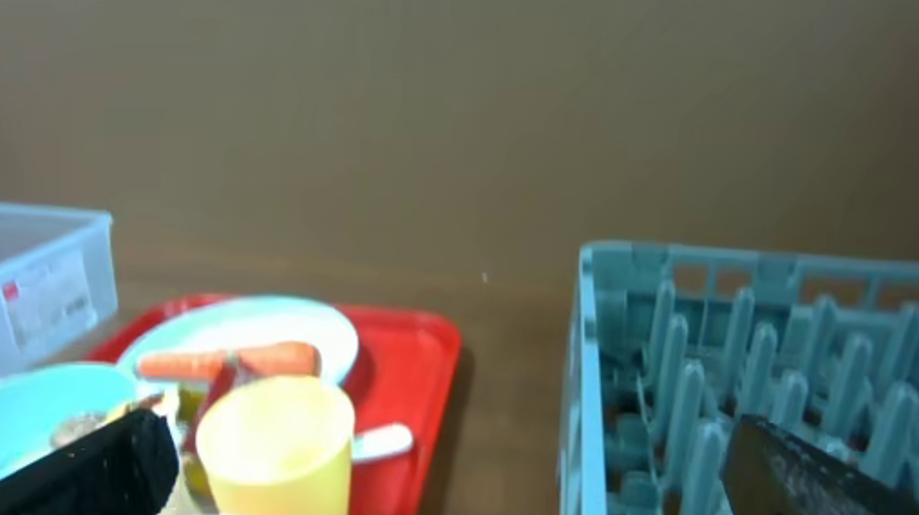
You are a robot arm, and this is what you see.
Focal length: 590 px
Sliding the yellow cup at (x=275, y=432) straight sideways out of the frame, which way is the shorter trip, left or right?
left

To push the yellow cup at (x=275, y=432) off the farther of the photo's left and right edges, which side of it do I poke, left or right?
left

